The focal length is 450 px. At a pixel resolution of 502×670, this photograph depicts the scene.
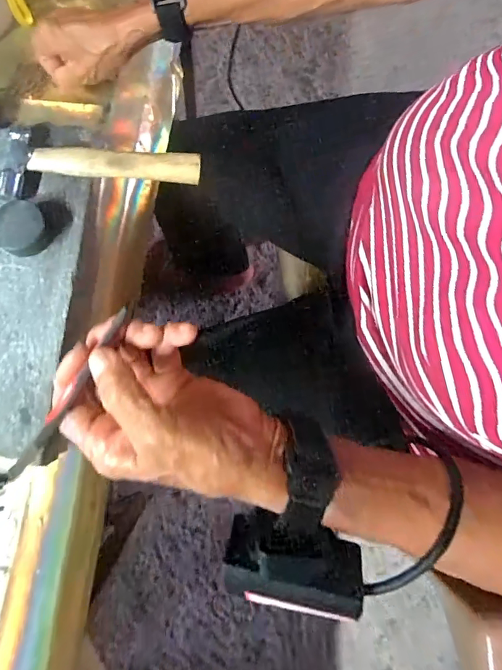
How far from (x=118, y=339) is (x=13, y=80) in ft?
1.042

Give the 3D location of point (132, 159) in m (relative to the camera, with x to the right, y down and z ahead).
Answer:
(-0.091, -0.138, 0.317)

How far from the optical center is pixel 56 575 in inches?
14.67

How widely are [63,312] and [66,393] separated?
9.4 cm

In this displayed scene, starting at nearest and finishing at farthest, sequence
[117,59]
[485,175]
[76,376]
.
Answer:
[485,175]
[76,376]
[117,59]

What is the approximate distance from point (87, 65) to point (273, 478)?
345mm

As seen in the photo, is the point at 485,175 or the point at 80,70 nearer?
the point at 485,175

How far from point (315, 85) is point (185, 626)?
1.095 m

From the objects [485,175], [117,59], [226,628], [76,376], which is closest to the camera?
[485,175]

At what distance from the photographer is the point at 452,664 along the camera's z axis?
878mm

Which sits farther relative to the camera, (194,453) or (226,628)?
(226,628)

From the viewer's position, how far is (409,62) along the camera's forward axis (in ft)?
3.048

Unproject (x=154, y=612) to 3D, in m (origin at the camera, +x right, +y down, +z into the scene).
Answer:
(-0.168, 0.437, 0.872)

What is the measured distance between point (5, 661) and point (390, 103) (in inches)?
21.86

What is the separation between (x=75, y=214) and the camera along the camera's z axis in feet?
1.052

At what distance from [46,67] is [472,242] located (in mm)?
395

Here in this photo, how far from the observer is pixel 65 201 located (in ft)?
1.052

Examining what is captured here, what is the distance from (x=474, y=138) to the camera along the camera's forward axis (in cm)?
22.6

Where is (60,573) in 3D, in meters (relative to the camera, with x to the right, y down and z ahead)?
(-0.144, 0.166, 0.375)

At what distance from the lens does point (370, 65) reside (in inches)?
37.30

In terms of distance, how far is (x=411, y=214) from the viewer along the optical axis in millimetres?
279

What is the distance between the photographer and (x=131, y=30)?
1.030 ft
